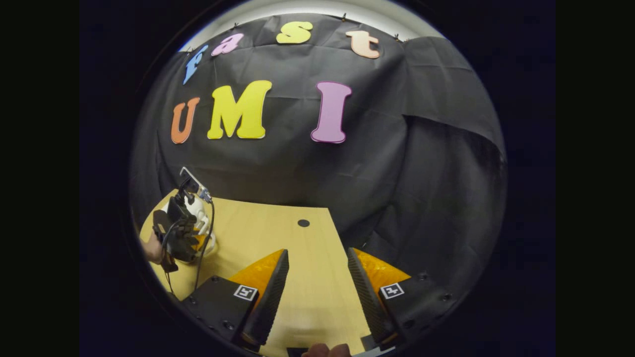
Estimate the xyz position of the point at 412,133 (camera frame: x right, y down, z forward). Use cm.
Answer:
(56.5, -38.9, 74.4)

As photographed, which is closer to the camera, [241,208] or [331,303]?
[331,303]

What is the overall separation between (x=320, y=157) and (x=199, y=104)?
0.771m

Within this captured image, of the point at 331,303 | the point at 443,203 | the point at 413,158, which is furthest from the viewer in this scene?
the point at 413,158

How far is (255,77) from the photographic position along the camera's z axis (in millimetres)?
549

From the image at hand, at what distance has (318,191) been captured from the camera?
2.745 feet

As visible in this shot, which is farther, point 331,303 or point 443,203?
point 443,203

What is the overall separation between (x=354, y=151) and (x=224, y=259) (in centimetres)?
77.1

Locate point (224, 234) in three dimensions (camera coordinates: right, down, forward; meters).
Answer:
(-0.359, 0.187, 0.569)

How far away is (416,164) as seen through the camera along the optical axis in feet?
2.501

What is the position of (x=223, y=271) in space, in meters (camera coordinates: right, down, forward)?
(-0.282, 0.281, 0.398)

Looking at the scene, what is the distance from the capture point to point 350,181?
0.840m

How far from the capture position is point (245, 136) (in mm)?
672

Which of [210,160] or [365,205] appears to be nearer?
[210,160]

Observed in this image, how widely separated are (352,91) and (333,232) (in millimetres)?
751

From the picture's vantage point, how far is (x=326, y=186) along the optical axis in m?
0.828

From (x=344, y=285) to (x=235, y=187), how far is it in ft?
2.369

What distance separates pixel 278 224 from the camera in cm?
69.3

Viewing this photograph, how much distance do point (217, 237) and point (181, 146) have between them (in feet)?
2.132

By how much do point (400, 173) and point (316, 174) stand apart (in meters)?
0.511

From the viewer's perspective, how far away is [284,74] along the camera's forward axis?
551 mm

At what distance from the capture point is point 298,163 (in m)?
0.750

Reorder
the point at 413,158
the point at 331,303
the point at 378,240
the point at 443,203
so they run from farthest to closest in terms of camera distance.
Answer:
the point at 378,240 > the point at 413,158 > the point at 443,203 > the point at 331,303
